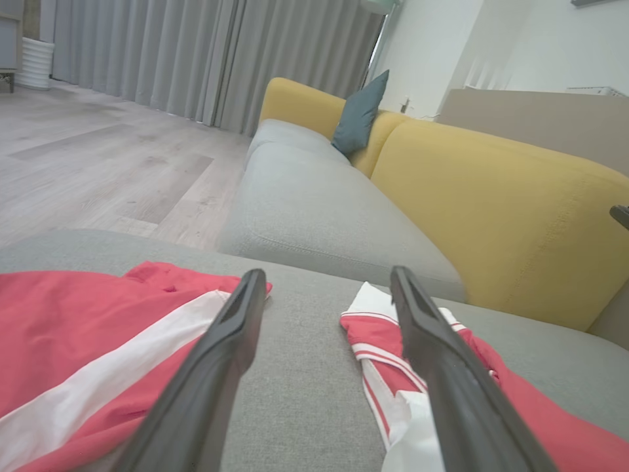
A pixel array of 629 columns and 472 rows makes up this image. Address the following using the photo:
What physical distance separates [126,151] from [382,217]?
167.0 cm

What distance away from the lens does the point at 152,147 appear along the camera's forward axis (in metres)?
2.091

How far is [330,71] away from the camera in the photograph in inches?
136.49

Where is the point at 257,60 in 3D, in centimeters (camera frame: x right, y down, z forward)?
(-57.7, -179.7, 335.3)

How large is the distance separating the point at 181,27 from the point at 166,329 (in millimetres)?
3759

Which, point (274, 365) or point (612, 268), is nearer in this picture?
point (274, 365)

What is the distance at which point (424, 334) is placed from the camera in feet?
0.246

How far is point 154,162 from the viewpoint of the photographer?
1.839m

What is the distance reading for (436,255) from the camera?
0.811m

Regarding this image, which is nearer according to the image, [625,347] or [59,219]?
[625,347]

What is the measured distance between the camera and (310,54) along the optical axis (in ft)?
11.102

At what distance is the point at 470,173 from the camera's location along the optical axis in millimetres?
904

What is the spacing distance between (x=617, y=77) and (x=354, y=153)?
47.92 inches

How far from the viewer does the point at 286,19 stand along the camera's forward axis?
3.240 meters

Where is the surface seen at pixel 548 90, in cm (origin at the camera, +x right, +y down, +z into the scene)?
(106.2, -66.4, 140.7)

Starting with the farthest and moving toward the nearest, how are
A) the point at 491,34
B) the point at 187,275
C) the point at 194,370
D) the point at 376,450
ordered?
the point at 491,34
the point at 187,275
the point at 376,450
the point at 194,370

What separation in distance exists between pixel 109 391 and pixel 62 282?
0.344ft

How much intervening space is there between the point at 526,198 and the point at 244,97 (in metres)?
3.331

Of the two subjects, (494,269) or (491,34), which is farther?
(491,34)

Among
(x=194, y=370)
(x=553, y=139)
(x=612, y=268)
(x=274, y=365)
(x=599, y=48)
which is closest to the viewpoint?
(x=194, y=370)

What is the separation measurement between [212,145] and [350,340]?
263.7 cm

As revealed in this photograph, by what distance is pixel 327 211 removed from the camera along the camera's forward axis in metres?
0.777

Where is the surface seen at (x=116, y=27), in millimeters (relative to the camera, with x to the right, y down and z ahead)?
(-1891, -1990, 3106)
